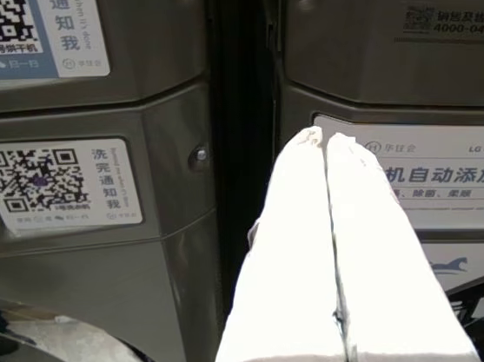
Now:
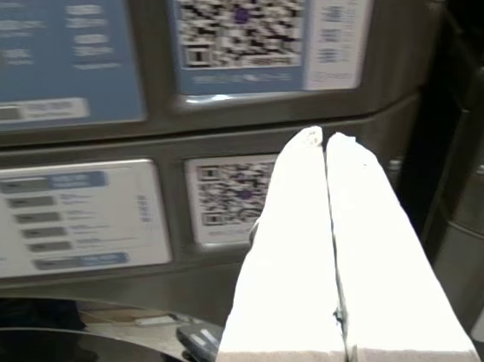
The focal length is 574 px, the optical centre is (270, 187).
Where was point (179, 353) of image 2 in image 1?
[32, 341]
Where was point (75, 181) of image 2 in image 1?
out of view
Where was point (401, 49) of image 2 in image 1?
[152, 36]
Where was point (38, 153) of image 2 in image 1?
out of view
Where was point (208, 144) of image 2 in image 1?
out of view
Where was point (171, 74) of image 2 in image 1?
out of view
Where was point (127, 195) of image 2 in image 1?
out of view
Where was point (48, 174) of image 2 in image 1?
out of view
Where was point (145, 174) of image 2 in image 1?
out of view
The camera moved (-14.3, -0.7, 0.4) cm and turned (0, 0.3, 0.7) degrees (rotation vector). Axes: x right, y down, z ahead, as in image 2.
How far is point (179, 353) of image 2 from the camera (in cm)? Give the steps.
Match in image 1: (32, 341)
Lens distortion: small
With the camera's turn undone = (32, 341) rotated by (0, -0.3, -0.7) degrees = (30, 344)
Disparity in x = 30 - 179 = -149 px
Pixels from centre = 30 - 270 = -240 px
Depth = (focal length * move right - pixels from centre * move ahead) / disparity = (574 * (-14.3) - (-240) * 0.4) / (-149) = (-8208.2 - (-96)) / (-149) = -8112.2 / (-149) = 54.4 cm
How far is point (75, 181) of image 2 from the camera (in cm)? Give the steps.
Match in image 1: out of view, so can't triangulate
Estimated depth ~ 34.4 cm
